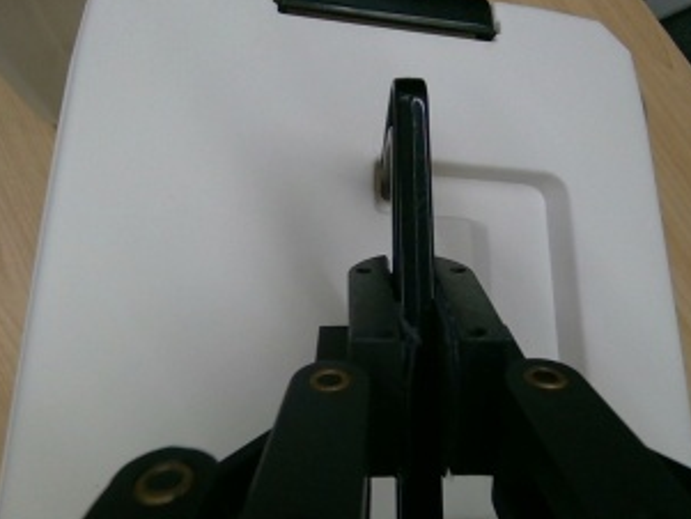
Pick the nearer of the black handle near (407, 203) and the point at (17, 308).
The black handle near (407, 203).
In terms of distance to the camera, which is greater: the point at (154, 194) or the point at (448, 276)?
The point at (154, 194).
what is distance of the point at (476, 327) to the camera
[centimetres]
7.8 centimeters.
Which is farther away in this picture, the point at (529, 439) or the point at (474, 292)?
The point at (474, 292).
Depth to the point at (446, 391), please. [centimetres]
7.8 centimeters.
